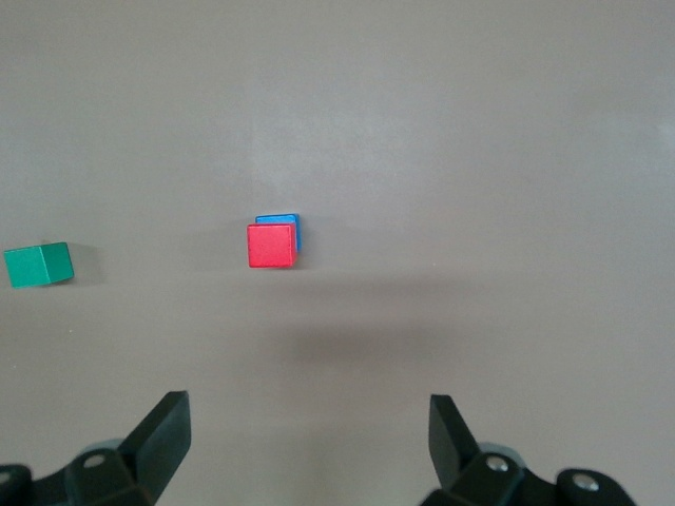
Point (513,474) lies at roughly 4.0in from the camera.
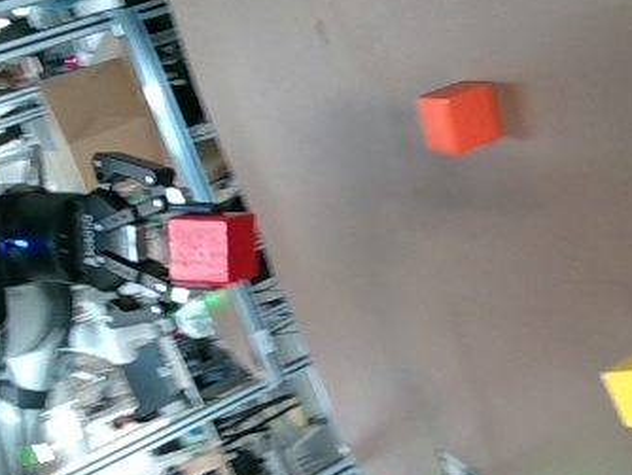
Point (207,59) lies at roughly 55.7in from the camera.
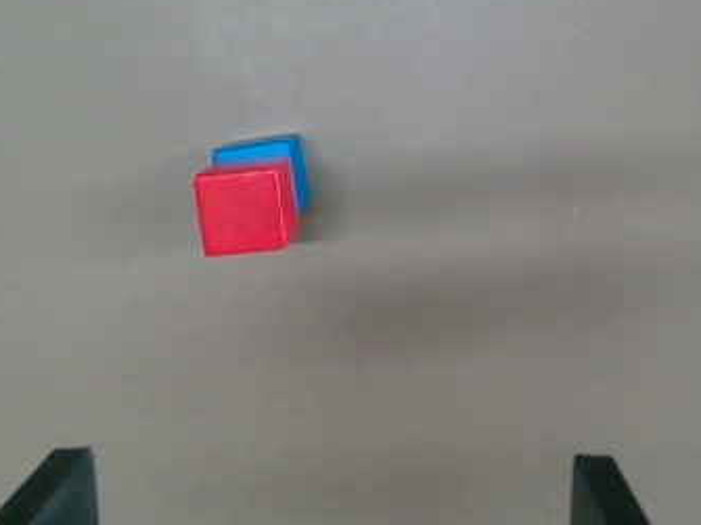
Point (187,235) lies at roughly 22.6in from the camera.
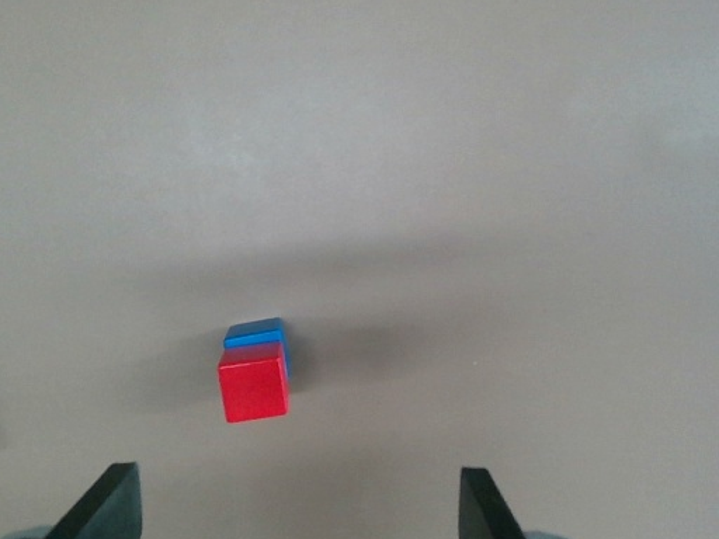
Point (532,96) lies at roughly 20.2in from the camera.
